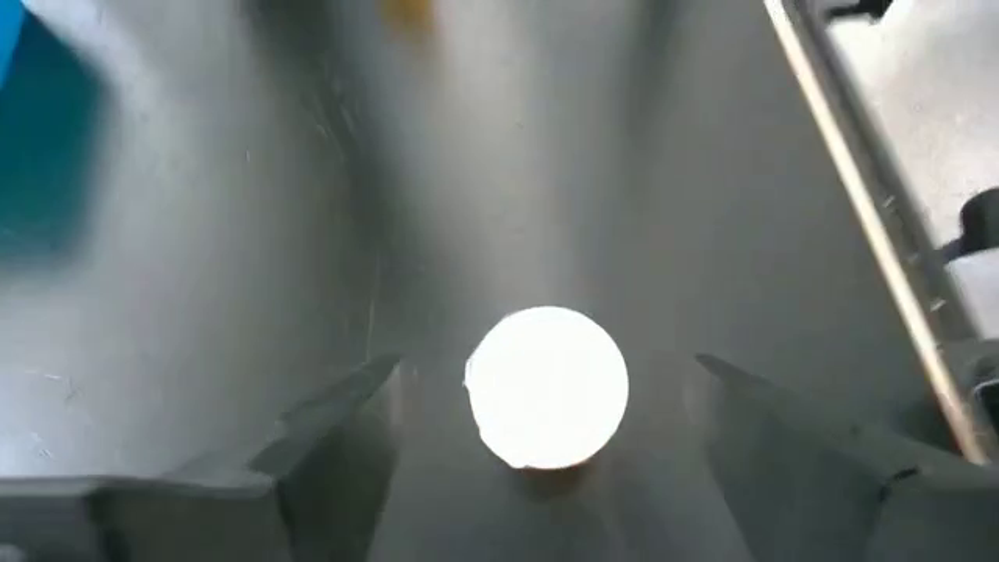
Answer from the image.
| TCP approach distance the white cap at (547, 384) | 0.032 m |
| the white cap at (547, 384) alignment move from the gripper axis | right by 0.002 m, then down by 0.022 m |
